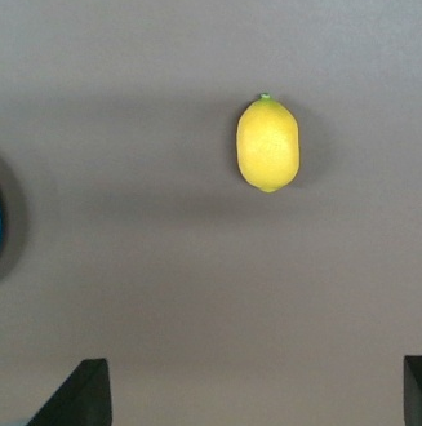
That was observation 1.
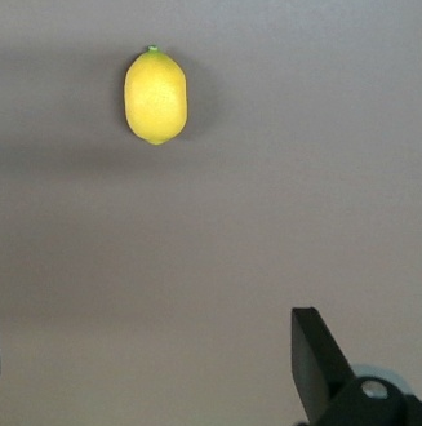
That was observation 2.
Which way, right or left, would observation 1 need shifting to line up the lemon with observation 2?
left
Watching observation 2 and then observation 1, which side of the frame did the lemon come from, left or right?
left
